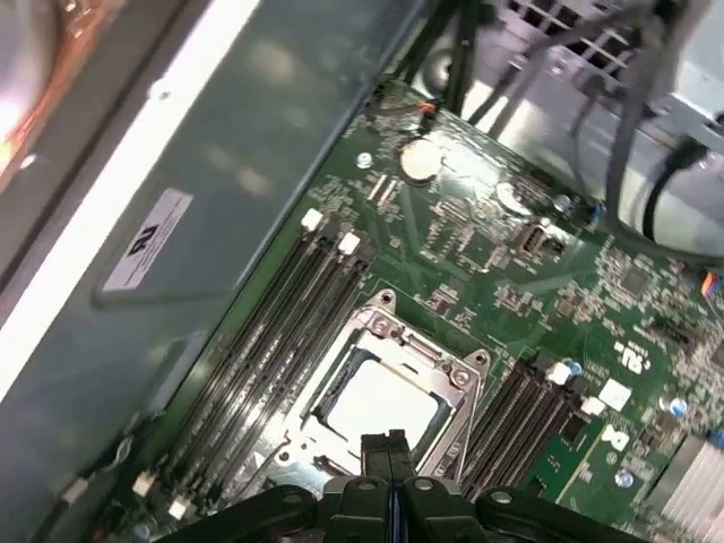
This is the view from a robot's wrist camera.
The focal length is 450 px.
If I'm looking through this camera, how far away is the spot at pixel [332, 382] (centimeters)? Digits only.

21.9

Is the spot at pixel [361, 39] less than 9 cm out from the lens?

No.

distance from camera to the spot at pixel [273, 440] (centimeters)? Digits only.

22.3

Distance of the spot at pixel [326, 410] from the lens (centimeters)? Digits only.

22.0

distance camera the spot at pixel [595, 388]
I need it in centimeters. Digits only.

22.2

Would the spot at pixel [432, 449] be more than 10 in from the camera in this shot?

No.

